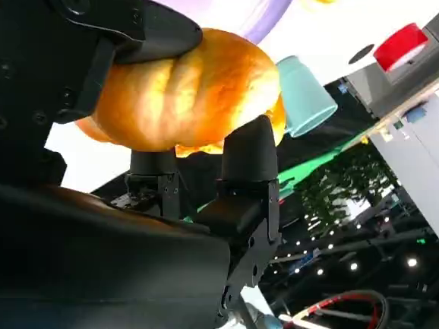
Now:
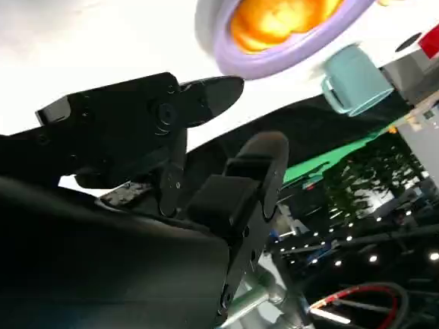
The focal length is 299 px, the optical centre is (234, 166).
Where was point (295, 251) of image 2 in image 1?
[278, 260]
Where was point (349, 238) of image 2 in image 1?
[331, 246]
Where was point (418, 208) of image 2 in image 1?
[395, 215]
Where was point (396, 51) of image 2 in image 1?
[349, 63]
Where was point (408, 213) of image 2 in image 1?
[387, 219]
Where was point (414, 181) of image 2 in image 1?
[390, 188]
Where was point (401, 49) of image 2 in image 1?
[354, 61]
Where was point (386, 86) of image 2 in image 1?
[329, 103]
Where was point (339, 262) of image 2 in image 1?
[321, 271]
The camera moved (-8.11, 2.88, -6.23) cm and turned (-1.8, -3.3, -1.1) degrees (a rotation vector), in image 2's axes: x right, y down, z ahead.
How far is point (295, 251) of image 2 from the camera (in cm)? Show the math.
Match in image 1: (278, 260)
Lens distortion: small
Corrected for the turn = (278, 260) rotated by (1.8, 3.3, 1.1) degrees = (294, 252)
Parallax in x = 294 - 295 = -1 px, too small to triangulate
Depth ~ 579.7 cm
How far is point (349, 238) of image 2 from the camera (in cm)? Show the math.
Match in image 1: (331, 246)
Lens distortion: small
Corrected for the turn = (331, 246) rotated by (1.8, 3.3, 1.1) degrees = (348, 240)
Parallax in y = 240 - 238 = 2 px, too small to triangulate
Depth ~ 527.7 cm
